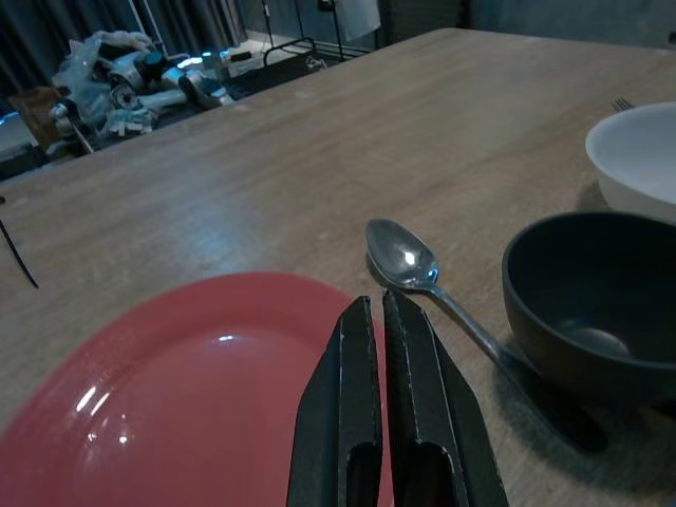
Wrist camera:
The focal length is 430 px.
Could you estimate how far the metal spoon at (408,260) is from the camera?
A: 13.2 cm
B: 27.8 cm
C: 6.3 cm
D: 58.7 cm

B

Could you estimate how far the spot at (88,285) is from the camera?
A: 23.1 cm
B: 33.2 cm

B

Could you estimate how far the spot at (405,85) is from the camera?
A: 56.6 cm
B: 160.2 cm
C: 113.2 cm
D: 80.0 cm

A

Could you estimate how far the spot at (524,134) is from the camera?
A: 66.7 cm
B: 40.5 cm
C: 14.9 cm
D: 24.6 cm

B

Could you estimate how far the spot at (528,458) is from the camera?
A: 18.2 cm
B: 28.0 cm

A

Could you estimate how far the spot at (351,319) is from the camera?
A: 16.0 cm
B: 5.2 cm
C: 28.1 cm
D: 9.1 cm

D

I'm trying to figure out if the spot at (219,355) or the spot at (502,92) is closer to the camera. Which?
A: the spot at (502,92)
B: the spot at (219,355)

B

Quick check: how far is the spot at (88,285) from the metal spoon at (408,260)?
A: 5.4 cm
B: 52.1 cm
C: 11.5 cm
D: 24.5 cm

D

